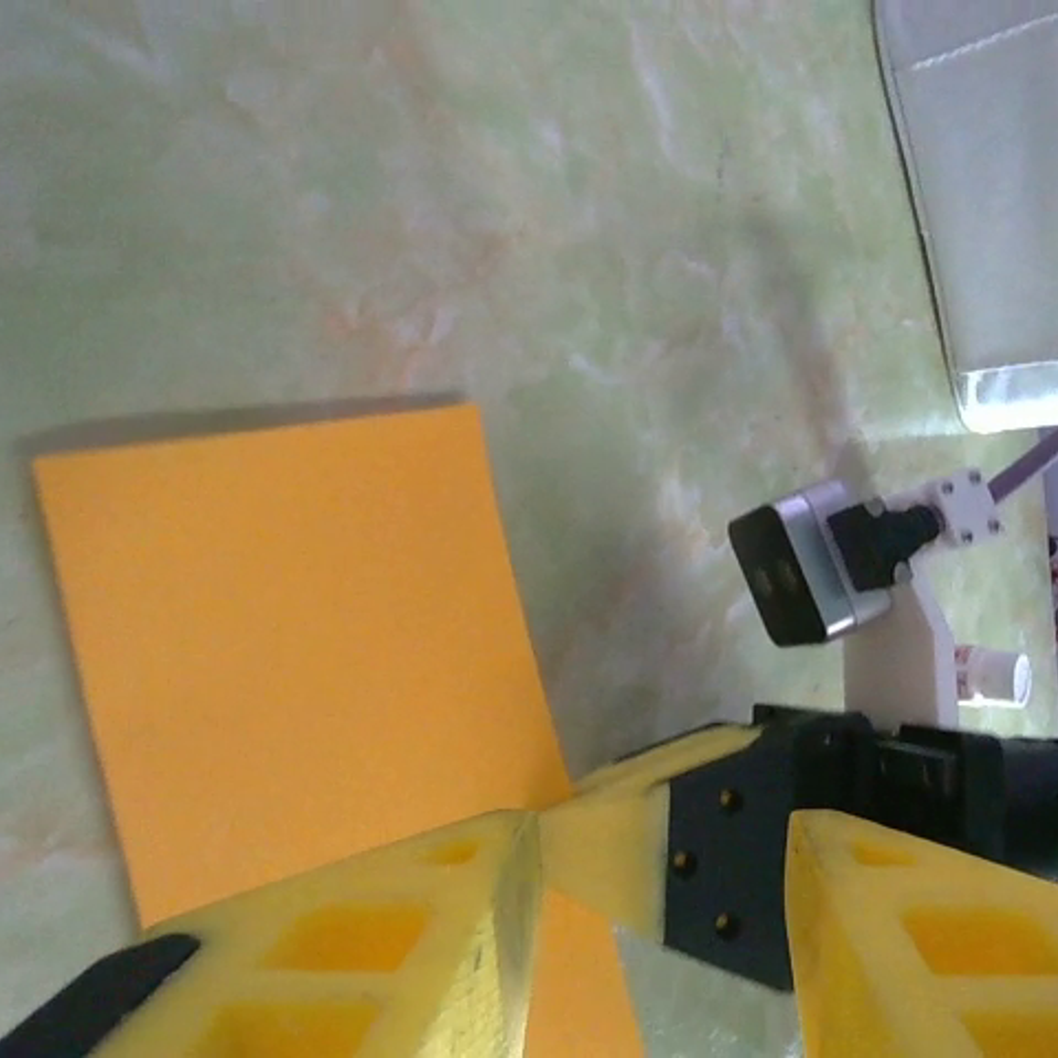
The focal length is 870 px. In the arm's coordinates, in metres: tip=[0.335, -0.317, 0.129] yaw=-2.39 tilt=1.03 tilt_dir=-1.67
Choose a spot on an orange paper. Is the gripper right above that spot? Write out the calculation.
Orange paper: pixel (307, 662)
Spot straight below the gripper: (199, 710)
Gap right in the picture ≈ 0.022 m
Gap up in the picture ≈ 0.008 m
Picture right, in the arm's axes = (cos(yaw), sin(yaw)) = (cos(-2.39), sin(-2.39)) = (-0.731, -0.683)
Picture up, in the arm's axes = (-sin(yaw), cos(yaw)) = (0.683, -0.731)
Move = gap right × picture right + gap up × picture up = 0.022 × (-0.731, -0.683) + 0.008 × (0.683, -0.731) = (-0.011, -0.021) m
Goal = tip + move = (0.335, -0.317) + (-0.011, -0.021) = (0.324, -0.338) m
Distance to move = √((-0.011)² + (-0.021)²) = 0.024 m
Lined up (within 0.02 m)? 0.024 ≥ 0.02, so no
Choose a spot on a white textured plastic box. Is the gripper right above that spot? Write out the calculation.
White textured plastic box: pixel (1041, 115)
Spot straight below the gripper: (199, 710)
Gap right in the picture ≈ 0.318 m
Gap up in the picture ≈ 0.242 m
Picture right, in the arm's axes = (cos(yaw), sin(yaw)) = (cos(-2.39), sin(-2.39)) = (-0.731, -0.683)
Picture up, in the arm's axes = (-sin(yaw), cos(yaw)) = (0.683, -0.731)
Move = gap right × picture right + gap up × picture up = 0.318 × (-0.731, -0.683) + 0.242 × (0.683, -0.731) = (-0.067, -0.394) m
Goal = tip + move = (0.335, -0.317) + (-0.067, -0.394) = (0.268, -0.711) m
Distance to move = √((-0.067)² + (-0.394)²) = 0.400 m
Lined up (within 0.02 m)? 0.400 ≥ 0.02, so no
